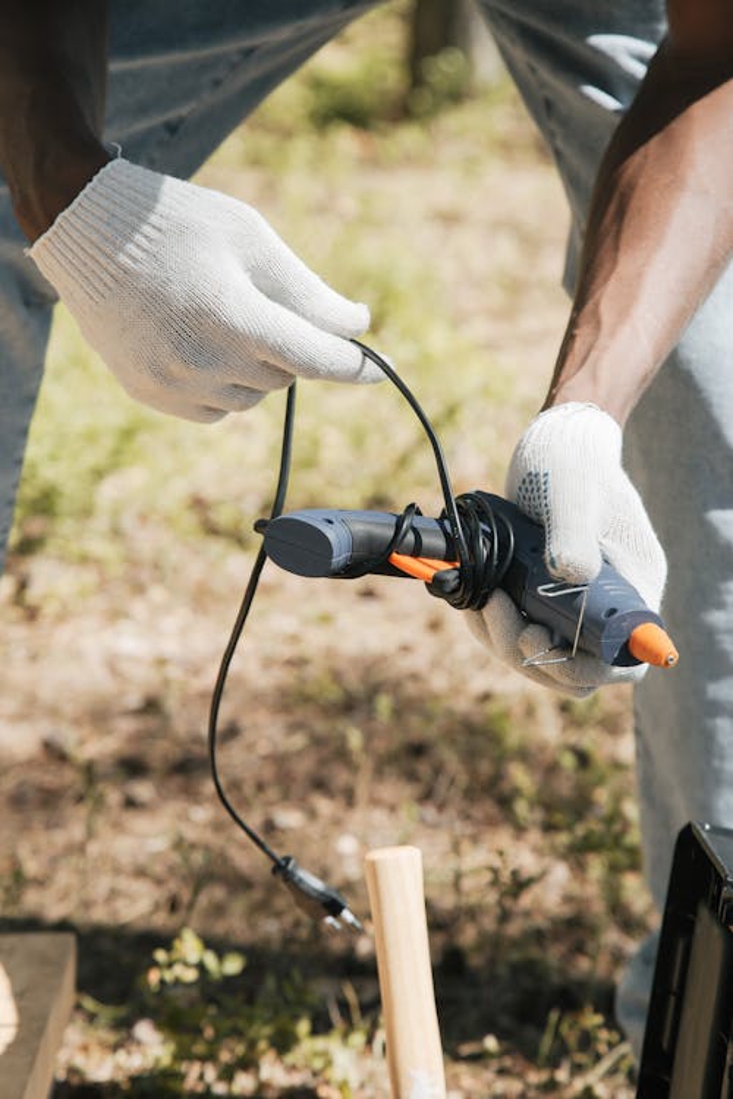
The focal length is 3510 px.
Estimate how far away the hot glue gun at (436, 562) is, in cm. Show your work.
Opposite edges: (256, 522), (674, 644)
True span ≈ 21.3 cm
Span in pixels = √((674 - 256)² + (644 - 522)²) = 435 px
Distance = focal length · true span / span in pixels = 3510 · 21.3 / 435 = 171.9 cm
